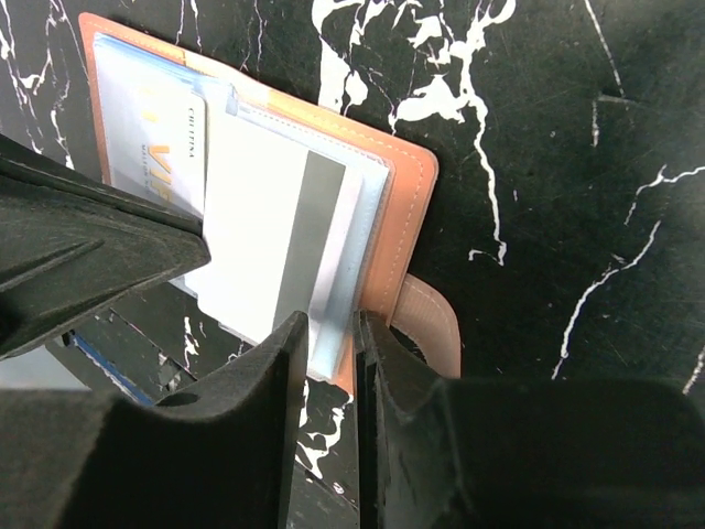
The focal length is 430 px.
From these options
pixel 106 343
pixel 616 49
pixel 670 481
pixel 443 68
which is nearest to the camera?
pixel 670 481

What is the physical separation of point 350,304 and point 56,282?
102mm

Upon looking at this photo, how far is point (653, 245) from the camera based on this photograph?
0.321 ft

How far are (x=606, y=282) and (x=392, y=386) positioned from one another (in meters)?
0.065

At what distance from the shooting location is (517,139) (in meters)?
0.105

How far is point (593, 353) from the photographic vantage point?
4.56 inches

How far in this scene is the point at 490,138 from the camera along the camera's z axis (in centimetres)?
10.8

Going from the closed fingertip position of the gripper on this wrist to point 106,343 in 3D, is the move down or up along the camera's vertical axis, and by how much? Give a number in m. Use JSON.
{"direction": "down", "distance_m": 0.039}

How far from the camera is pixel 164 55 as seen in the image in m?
0.157

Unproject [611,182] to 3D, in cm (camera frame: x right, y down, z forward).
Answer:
(5.9, -2.0, 9.8)

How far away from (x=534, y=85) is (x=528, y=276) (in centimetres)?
4.8

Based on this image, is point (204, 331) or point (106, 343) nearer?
point (204, 331)

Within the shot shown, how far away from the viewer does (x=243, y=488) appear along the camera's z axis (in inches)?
2.51

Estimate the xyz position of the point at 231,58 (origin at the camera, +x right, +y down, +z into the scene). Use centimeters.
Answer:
(-4.1, -7.0, 14.4)

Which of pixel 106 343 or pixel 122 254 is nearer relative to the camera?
pixel 122 254

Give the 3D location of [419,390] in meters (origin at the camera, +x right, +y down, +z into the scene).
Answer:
(0.012, 0.022, 0.078)

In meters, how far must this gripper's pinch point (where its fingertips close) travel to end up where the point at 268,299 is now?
0.030

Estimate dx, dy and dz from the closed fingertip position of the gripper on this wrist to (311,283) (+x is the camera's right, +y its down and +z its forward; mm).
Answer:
(-7, -11, 2)

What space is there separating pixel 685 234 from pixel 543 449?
3.48 inches

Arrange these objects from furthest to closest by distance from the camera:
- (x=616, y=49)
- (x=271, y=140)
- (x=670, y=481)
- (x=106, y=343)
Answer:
(x=106, y=343)
(x=271, y=140)
(x=616, y=49)
(x=670, y=481)

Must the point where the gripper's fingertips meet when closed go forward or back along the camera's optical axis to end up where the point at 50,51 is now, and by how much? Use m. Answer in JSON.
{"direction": "forward", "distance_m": 0.052}

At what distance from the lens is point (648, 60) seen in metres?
0.086

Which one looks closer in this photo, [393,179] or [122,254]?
[393,179]

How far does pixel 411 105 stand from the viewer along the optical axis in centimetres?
11.6

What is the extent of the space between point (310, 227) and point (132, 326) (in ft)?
0.631

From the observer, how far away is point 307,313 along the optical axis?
0.522 ft

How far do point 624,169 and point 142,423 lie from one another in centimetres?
10.4
